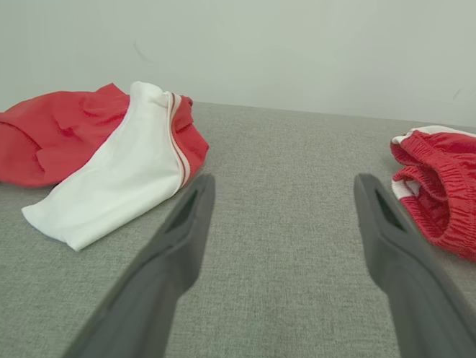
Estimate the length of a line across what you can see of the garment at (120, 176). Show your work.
Real span ≈ 13.4 cm
Opposite edges: (64, 241), (189, 99)
Apparent span = √((189 − 64)² + (241 − 99)²) = 189 px
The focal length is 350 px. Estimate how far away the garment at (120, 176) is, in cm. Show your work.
Distance = focal length × real span / apparent span = 350 × 13.4 / 189 = 24.8 cm
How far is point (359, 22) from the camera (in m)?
0.566
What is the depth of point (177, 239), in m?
0.081
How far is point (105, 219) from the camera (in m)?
0.234
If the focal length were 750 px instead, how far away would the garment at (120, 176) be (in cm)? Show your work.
Distance = focal length × real span / apparent span = 750 × 13.4 / 189 = 53.2 cm
